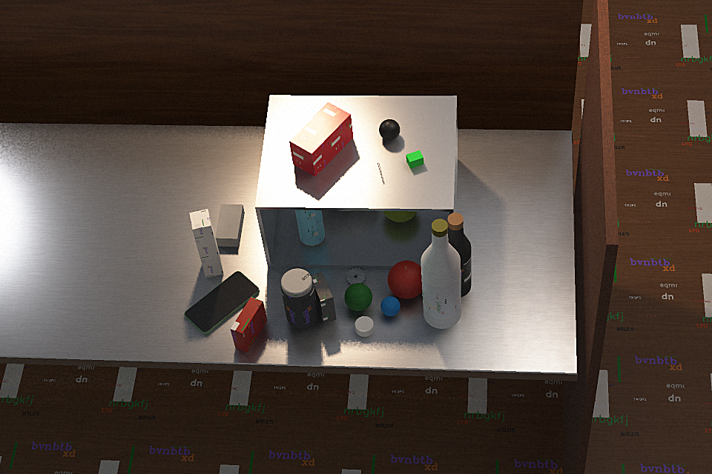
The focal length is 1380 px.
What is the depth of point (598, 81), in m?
2.559
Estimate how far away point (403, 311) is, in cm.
280.1
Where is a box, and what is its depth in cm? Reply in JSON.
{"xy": [248, 324], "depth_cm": 272.4}
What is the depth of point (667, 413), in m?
3.508
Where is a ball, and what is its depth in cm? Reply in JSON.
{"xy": [358, 297], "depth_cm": 276.6}
